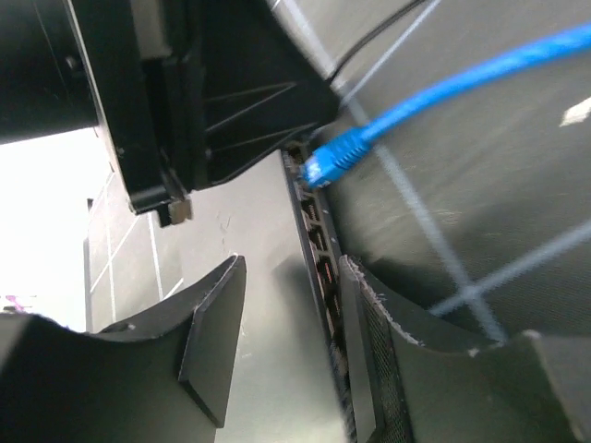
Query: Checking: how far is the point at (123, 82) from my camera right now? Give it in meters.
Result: It's roughly 0.079m from the lens.
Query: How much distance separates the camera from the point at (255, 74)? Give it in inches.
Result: 5.0in or so.
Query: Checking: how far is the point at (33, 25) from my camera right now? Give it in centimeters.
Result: About 7.8cm from the camera.
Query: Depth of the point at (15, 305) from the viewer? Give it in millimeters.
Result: 656mm, roughly.
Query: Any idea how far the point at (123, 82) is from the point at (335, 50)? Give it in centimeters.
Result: Estimated: 13.3cm.
